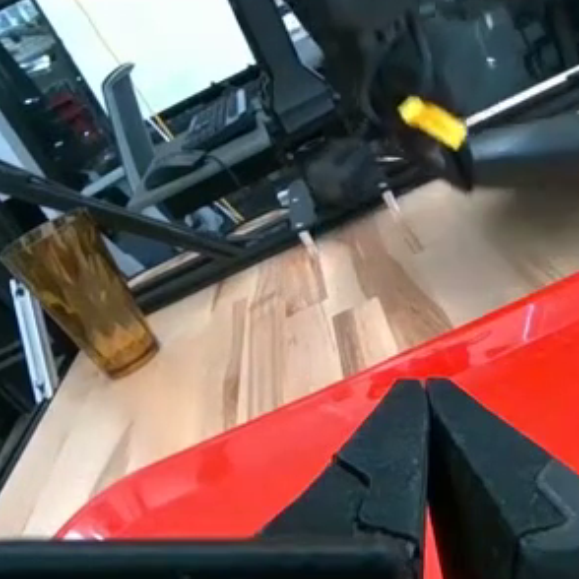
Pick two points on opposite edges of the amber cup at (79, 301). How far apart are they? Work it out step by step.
True size ~ 7.1 cm
Edge pixels: (54, 316), (120, 278)
Size in pixels = sqrt((120 - 54)**2 + (316 - 278)**2) = 76 px
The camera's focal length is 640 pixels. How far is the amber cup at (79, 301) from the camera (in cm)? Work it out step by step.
Distance from the camera = focal length * true size / size in pixels = 640 * 7.1 / 76 = 59.8 cm
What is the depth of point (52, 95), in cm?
347.8
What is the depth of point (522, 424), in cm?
35.0
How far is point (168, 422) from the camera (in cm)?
52.3
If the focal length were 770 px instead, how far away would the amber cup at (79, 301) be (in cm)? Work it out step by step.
Distance from the camera = focal length * true size / size in pixels = 770 * 7.1 / 76 = 71.9 cm
